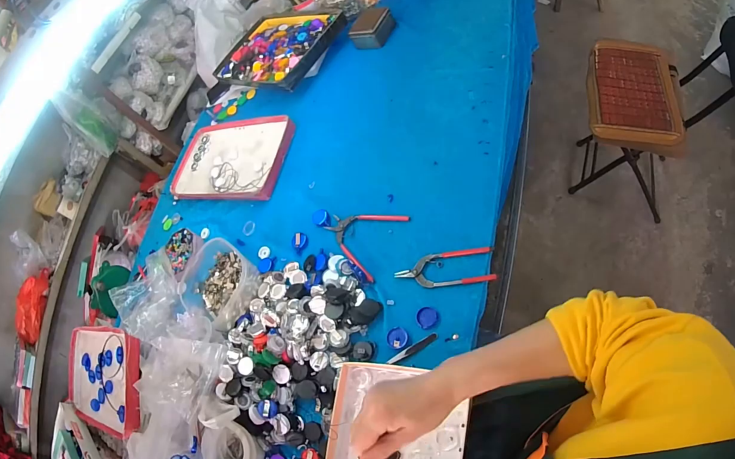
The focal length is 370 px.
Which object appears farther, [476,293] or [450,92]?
[450,92]

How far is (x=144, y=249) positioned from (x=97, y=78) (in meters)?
1.101

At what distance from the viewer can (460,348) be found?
486mm

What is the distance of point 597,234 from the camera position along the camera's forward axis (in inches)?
37.88

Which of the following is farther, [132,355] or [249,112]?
[249,112]

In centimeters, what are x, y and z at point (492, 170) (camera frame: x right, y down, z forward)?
(20.4, -9.7, 57.0)

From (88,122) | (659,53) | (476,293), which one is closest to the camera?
(476,293)

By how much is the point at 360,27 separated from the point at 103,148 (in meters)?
1.249

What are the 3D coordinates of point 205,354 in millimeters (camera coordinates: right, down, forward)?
(-258, 198, 514)

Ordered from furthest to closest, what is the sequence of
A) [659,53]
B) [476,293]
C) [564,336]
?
[659,53]
[476,293]
[564,336]

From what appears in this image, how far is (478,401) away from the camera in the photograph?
1.535ft

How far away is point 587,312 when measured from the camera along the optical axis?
30.4cm

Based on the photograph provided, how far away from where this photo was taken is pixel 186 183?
83.3 cm

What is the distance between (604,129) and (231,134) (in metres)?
0.886

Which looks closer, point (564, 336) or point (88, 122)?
point (564, 336)

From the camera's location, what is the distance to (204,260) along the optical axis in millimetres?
701

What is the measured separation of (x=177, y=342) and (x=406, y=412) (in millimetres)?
421

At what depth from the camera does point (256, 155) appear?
0.797m

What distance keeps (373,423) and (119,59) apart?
72.09 inches

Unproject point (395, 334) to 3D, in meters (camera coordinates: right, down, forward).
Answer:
(0.040, 0.156, 0.527)

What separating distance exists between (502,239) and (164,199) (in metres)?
0.958

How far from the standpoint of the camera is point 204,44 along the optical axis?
58.09 inches

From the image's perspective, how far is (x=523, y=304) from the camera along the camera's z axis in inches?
39.76
